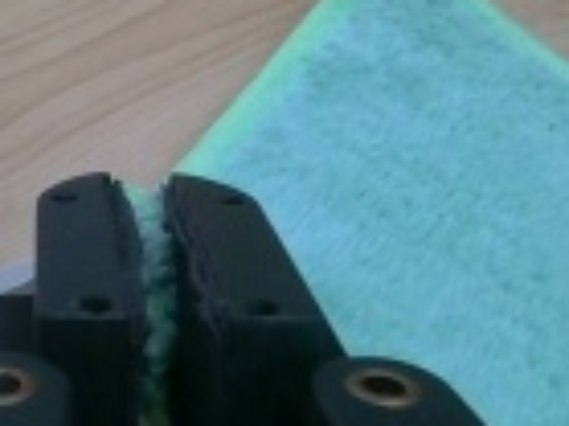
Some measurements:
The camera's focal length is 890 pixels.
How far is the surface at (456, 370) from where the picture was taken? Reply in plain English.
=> 7.3 inches, roughly.
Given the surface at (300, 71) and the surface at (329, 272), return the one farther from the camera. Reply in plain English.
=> The surface at (300, 71) lies farther out.
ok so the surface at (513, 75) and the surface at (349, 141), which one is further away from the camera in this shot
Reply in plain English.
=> The surface at (513, 75), I'd say.
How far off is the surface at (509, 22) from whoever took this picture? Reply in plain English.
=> Estimated at 10.2 inches.
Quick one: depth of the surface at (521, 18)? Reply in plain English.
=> The camera is 10.5 inches from the surface at (521, 18).
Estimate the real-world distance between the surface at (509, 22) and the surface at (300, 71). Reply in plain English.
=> roughly 2.7 inches
